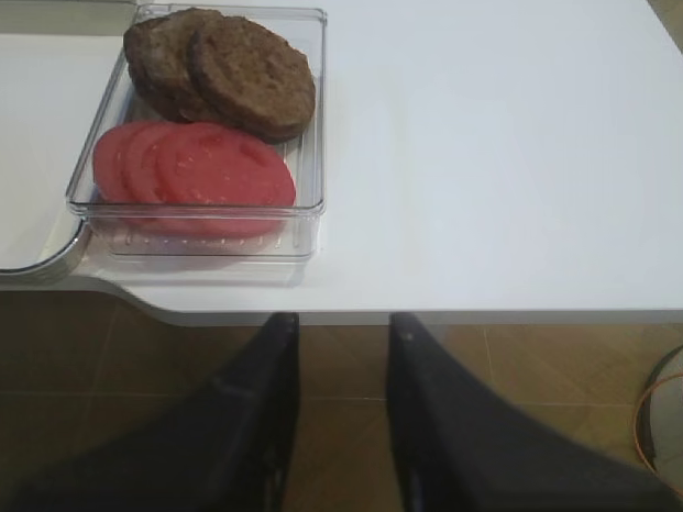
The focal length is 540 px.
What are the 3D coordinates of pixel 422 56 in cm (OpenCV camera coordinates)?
(6.8, -16.7, 44.5)

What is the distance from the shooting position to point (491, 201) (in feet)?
1.162

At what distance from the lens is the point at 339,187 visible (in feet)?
1.172

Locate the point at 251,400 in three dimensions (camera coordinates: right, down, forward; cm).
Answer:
(-1.3, 2.1, 7.9)

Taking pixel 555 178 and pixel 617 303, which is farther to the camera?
pixel 555 178

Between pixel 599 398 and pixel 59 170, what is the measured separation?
108.1cm

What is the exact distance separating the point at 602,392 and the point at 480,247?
93.4 centimetres

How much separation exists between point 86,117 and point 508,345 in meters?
0.986

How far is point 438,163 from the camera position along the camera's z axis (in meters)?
0.373

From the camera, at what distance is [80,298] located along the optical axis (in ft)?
3.965

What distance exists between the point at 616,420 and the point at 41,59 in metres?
1.124

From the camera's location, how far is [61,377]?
1.092 m

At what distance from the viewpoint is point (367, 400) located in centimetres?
107.5

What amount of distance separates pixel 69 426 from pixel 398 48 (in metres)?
0.954

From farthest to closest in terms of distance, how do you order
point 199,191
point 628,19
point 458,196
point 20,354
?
1. point 20,354
2. point 628,19
3. point 458,196
4. point 199,191

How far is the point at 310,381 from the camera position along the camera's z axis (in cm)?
109.9

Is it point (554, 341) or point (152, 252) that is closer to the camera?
point (152, 252)

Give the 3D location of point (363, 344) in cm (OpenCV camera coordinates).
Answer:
(4.7, 18.7, 114.1)

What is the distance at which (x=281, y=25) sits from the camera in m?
0.433

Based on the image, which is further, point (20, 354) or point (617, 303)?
point (20, 354)

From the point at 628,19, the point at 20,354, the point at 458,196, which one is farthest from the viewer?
the point at 20,354

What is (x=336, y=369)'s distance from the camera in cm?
111.3

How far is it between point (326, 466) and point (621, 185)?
81.2 cm
